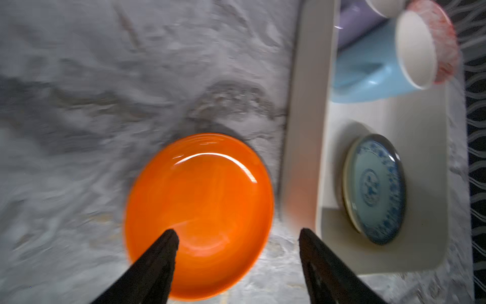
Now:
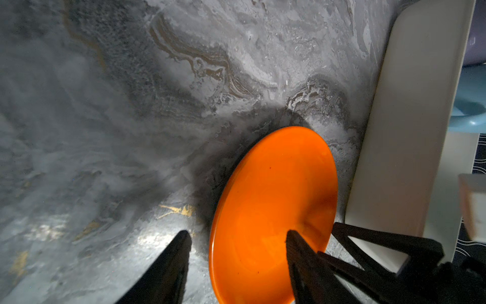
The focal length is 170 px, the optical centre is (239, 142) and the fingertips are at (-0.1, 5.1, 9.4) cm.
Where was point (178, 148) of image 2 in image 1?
[86, 171]
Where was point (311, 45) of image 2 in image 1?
[204, 61]
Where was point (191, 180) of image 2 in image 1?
[102, 193]
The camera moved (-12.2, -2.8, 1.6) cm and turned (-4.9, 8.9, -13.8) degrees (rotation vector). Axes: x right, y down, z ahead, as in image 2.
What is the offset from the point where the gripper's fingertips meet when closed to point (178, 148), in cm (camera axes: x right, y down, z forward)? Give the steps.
Same point in image 1: (86, 171)
Lens distortion: small
Without the rotation = (86, 171) rotated by (4.9, -8.9, 13.8) degrees = (29, 113)
Shift in x = 29 - 178 = -149 px
Pixels from centre = 29 - 239 = -210 px
Depth = (focal length · move right - pixels from centre · move ahead) / shift = (170 · (-12.2) - (-210) · 1.6) / (-149) = (-2074 - (-336)) / (-149) = -1738 / (-149) = 11.7 cm
Right of the camera = (x - centre x) · depth / focal length = (178 - 239) · 11.7 / 170 = -4.2 cm
Down from the camera = (y - centre y) · depth / focal length = (148 - 142) · 11.7 / 170 = 0.4 cm
Offset = (right, down, depth) - fingertips = (-4.2, 0.4, 11.7) - (-0.1, 5.1, 9.4) = (-4.1, -4.7, 2.3) cm
Would the fingertips close on that exact spot? no
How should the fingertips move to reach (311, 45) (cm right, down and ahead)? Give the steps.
Same point in image 1: (204, 61)
Lens distortion: small
Without the rotation = (204, 61) rotated by (4.9, -8.9, 13.8) degrees = (198, 29)
Shift in x = 198 - 311 = -113 px
Pixels from centre = 198 - 239 = -41 px
Depth = (focal length · move right - pixels from centre · move ahead) / shift = (170 · (-12.2) - (-41) · 1.6) / (-113) = (-2074 - (-65.6)) / (-113) = -2008.4 / (-113) = 17.8 cm
Right of the camera ≈ 7.6 cm
Down from the camera ≈ -9.5 cm
Offset = (right, down, depth) - fingertips = (7.6, -9.5, 17.8) - (-0.1, 5.1, 9.4) = (7.7, -14.6, 8.4) cm
Would the fingertips close on that exact spot? no
